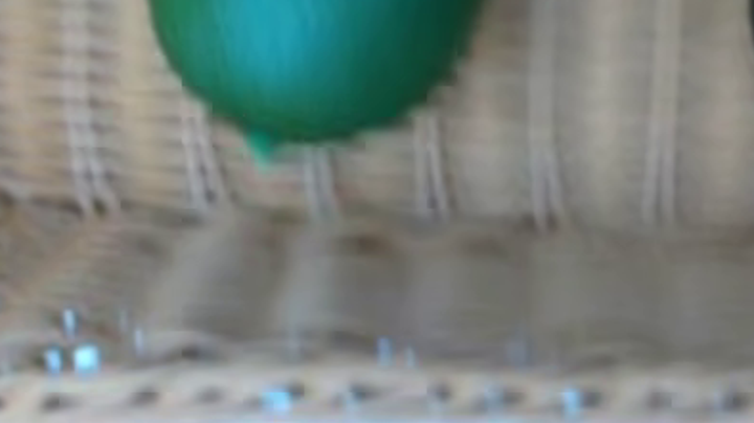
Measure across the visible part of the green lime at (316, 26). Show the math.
Physical size ≈ 5.6 cm
Opposite edges: (154, 26), (473, 26)
Size in pixels = 473 − 154 = 319 px
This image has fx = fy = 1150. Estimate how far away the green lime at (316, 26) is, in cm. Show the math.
Depth = focal length × physical size ÷ size in pixels = 1150 × 5.6 ÷ 319 = 20.2 cm
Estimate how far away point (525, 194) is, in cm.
24.4
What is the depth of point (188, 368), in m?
0.208
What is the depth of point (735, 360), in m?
0.209
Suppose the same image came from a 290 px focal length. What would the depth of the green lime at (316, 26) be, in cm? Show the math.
Depth = focal length × physical size ÷ size in pixels = 290 × 5.6 ÷ 319 = 5.1 cm
